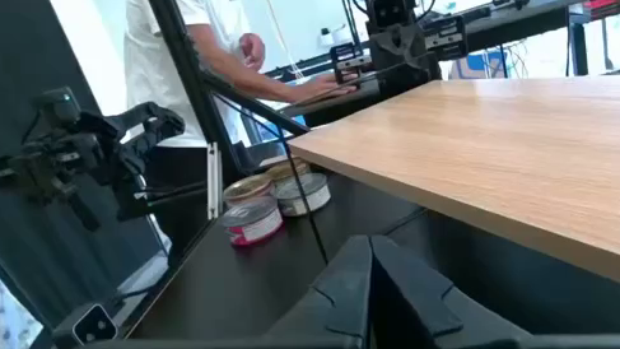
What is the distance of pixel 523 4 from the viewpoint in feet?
3.21

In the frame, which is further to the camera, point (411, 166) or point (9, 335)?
point (9, 335)

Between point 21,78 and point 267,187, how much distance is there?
213.6 cm

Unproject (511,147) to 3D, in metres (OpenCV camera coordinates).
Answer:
(0.111, -0.015, 0.222)

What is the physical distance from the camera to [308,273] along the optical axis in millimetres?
458

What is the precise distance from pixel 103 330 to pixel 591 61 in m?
3.20

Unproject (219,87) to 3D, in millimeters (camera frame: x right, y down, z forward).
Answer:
(-165, -160, 774)

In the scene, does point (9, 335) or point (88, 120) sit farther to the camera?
point (9, 335)

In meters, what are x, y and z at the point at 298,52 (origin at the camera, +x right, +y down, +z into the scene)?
(-0.082, -0.924, 3.170)

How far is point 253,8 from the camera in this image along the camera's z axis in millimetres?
3087

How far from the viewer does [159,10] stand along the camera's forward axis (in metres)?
0.71

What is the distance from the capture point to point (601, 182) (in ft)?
0.53

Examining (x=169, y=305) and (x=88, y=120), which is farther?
(x=88, y=120)

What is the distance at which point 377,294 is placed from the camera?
86mm

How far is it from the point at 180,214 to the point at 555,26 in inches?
37.42

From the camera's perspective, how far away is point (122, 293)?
2.54 meters

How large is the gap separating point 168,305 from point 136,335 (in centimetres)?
5.0

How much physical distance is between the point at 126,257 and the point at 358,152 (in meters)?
2.65

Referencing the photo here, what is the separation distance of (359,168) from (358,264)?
197 mm

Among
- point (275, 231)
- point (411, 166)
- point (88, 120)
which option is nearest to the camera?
point (411, 166)

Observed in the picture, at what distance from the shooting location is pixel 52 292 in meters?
2.19

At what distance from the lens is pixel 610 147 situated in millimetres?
185

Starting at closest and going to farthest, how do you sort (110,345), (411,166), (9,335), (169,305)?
1. (110,345)
2. (411,166)
3. (169,305)
4. (9,335)
